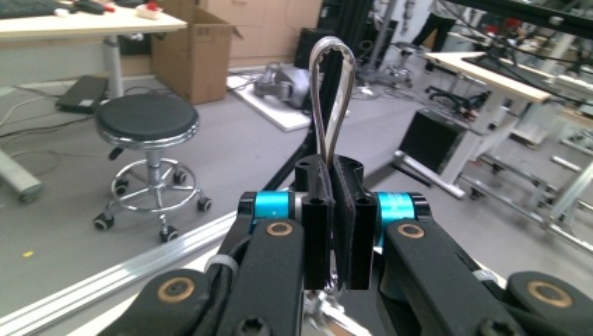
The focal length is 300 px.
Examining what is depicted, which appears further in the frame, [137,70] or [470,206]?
[137,70]

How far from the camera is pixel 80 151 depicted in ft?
4.72

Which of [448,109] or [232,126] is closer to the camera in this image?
[232,126]

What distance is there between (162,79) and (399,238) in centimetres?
246.8

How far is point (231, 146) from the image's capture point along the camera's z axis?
69.48 inches

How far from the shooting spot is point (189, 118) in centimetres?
105.1

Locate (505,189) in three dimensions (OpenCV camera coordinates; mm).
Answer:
(1427, 147, 2058)

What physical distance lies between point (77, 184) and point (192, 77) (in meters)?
0.98

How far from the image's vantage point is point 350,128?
2369 mm

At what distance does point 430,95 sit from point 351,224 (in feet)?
12.90

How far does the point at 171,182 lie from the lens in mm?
1330

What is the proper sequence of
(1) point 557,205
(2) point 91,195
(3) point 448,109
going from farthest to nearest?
(3) point 448,109
(1) point 557,205
(2) point 91,195

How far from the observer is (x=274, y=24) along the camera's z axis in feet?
9.26

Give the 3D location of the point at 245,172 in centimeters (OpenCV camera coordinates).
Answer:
(-26.8, 2.4, 159.0)

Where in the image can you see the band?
(329, 84)

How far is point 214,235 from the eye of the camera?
3.893 ft

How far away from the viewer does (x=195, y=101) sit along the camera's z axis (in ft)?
6.81

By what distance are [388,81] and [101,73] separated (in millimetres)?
2922
